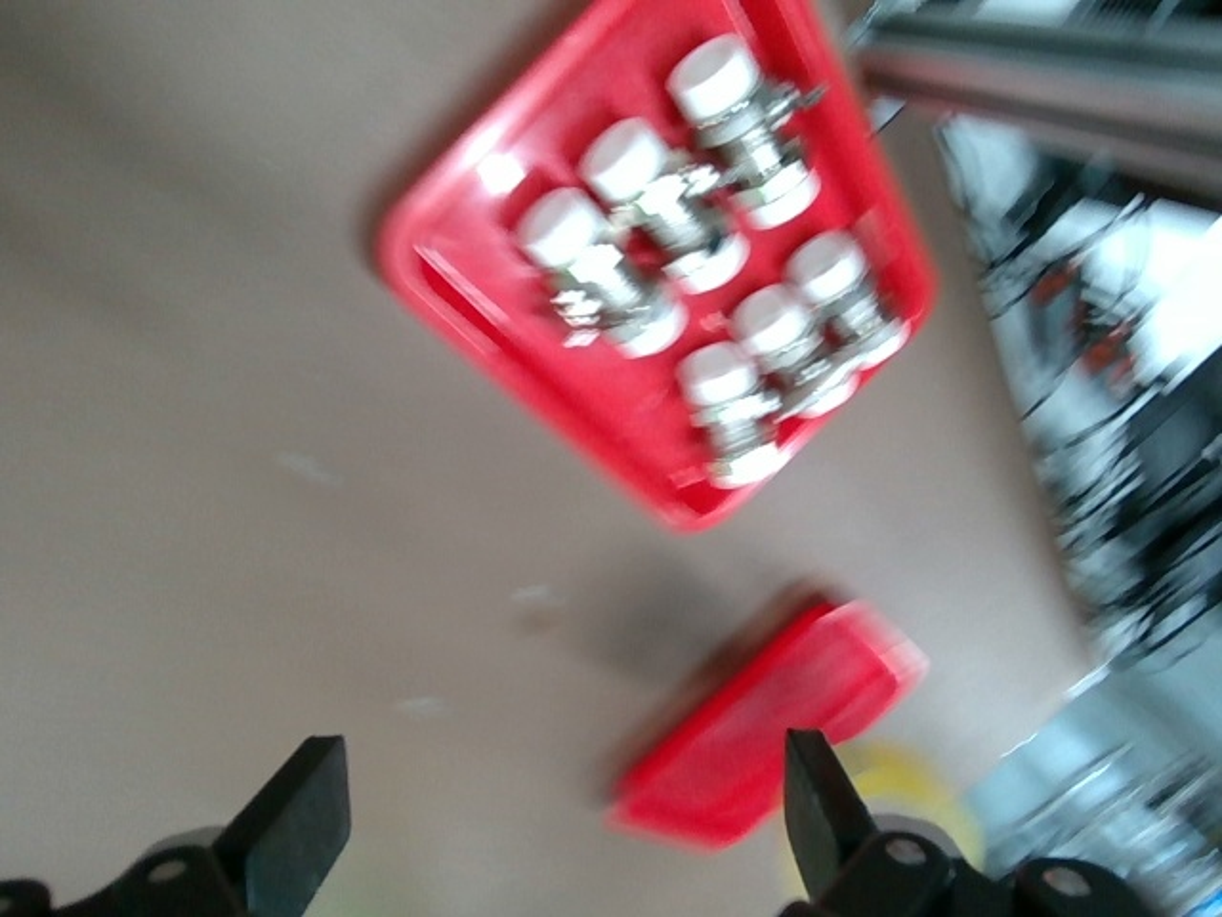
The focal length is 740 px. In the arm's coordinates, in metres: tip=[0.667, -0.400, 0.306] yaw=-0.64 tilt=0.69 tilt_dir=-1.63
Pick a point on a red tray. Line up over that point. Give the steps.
Red tray: at (455, 266)
Where the gripper would land: (353, 271)
Gap right in the image: about 0.052 m
Gap up in the image: about -0.006 m
Image right, in the arm's axes = (cos(yaw), sin(yaw)) = (cos(-0.64), sin(-0.64)) = (0.802, -0.597)
Image up, in the arm's axes = (-sin(yaw), cos(yaw)) = (0.597, 0.802)
Move = gap right * image right + gap up * image up = 0.052 * (0.802, -0.597) + (-0.006) * (0.597, 0.802) = (0.038, -0.036) m
New position = tip + move = (0.667, -0.400) + (0.038, -0.036) = (0.705, -0.436) m
Distance to move = sqrt(0.038^2 + (-0.036)^2) = 0.052 m
Lined up before the move (within 0.02 m)? 0.052 >= 0.02, so no
